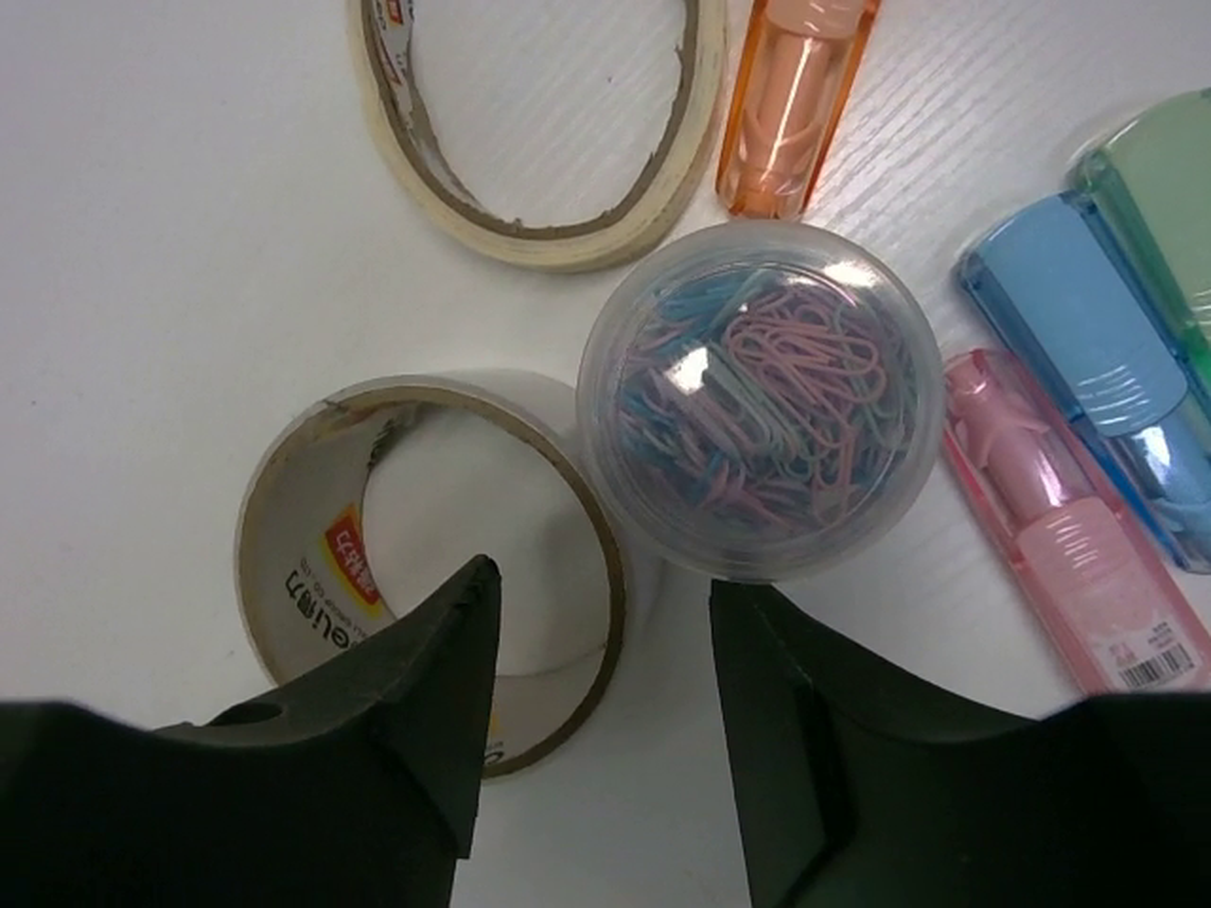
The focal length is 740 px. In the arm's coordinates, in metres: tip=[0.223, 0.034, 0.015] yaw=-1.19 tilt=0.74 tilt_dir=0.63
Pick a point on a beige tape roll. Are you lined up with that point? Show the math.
Beige tape roll: at (625, 231)
Where the gripper would land, going straight down: (603, 577)
Error right in the picture ~ 0.002 m
Error up in the picture ~ 0.070 m
Picture right, in the arm's axes = (cos(yaw), sin(yaw)) = (cos(-1.19), sin(-1.19)) = (0.372, -0.928)
Picture up, in the arm's axes = (-sin(yaw), cos(yaw)) = (0.928, 0.372)
Move = error right * picture right + error up * picture up = 0.002 * (0.372, -0.928) + 0.070 * (0.928, 0.372) = (0.066, 0.024) m
Target = tip + move = (0.223, 0.034) + (0.066, 0.024) = (0.289, 0.058) m
Distance to move = sqrt(0.066**2 + 0.024**2) = 0.070 m
Lined up (within 0.02 m)? 0.070 >= 0.02, so no
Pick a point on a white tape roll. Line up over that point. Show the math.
White tape roll: at (489, 468)
Where the gripper would land, going straight down: (603, 577)
Error right in the picture ~ -0.036 m
Error up in the picture ~ 0.018 m
Picture right, in the arm's axes = (cos(yaw), sin(yaw)) = (cos(-1.19), sin(-1.19)) = (0.372, -0.928)
Picture up, in the arm's axes = (-sin(yaw), cos(yaw)) = (0.928, 0.372)
Move = error right * picture right + error up * picture up = -0.036 * (0.372, -0.928) + 0.018 * (0.928, 0.372) = (0.003, 0.040) m
Target = tip + move = (0.223, 0.034) + (0.003, 0.040) = (0.226, 0.074) m
Distance to move = sqrt(0.003**2 + 0.040**2) = 0.040 m
Lined up before the move (within 0.02 m)? 0.040 >= 0.02, so no
